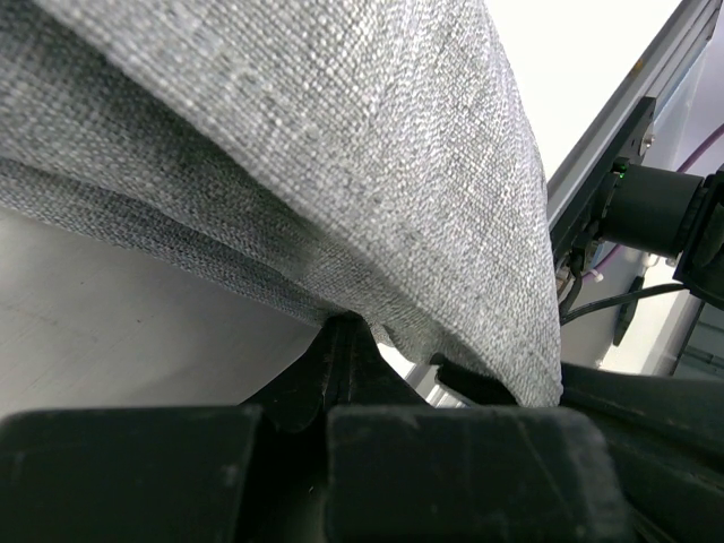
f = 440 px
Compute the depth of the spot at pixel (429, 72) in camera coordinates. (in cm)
It's about 8 centimetres away.

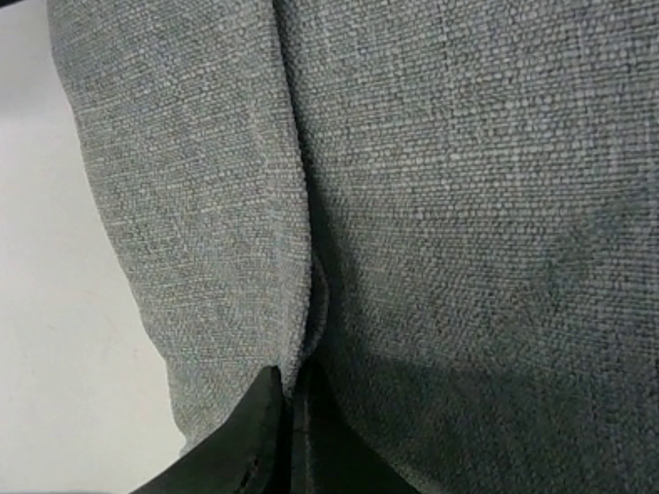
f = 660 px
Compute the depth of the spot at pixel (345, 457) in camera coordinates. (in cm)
It's about 9 centimetres away.

